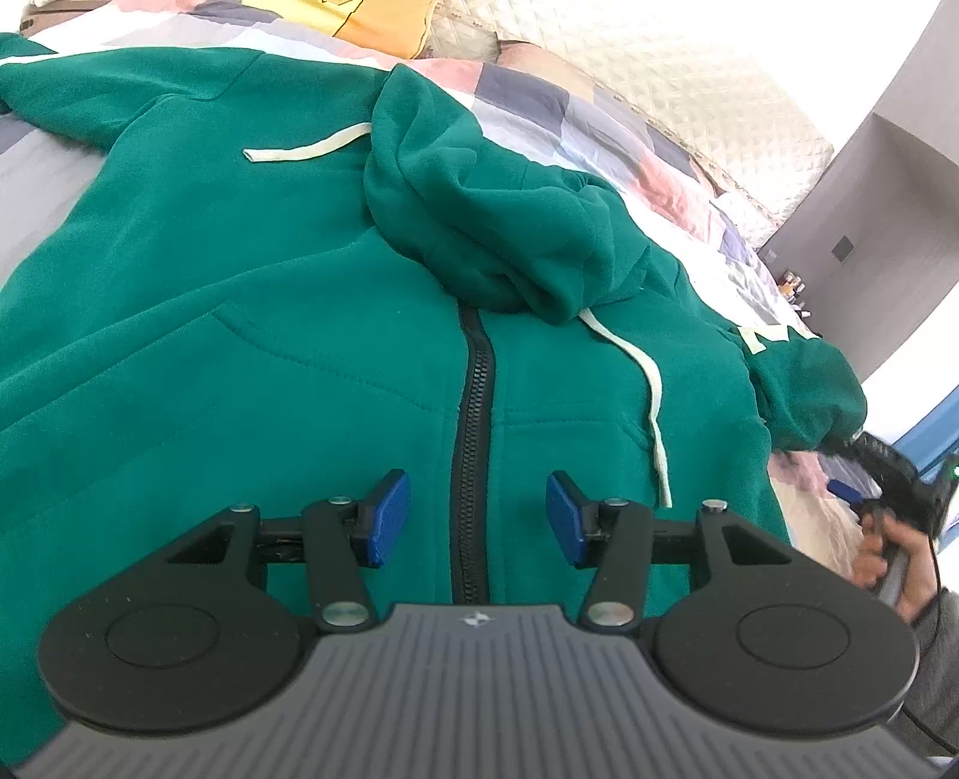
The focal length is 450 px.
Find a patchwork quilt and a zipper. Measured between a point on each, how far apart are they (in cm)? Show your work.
Patchwork quilt: pixel (558, 90), depth ~ 69.2 cm
Zipper: pixel (474, 432), depth ~ 18.3 cm
Difference in the image plane ~ 56.9 cm
Depth difference = 69.2 - 18.3 = 50.9 cm
Distance = sqrt(difference in the image plane**2 + depth difference**2) = sqrt(56.9**2 + 50.9**2) = 76.3 cm
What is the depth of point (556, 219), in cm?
24.5
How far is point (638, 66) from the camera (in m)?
0.869
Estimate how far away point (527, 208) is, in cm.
23.6
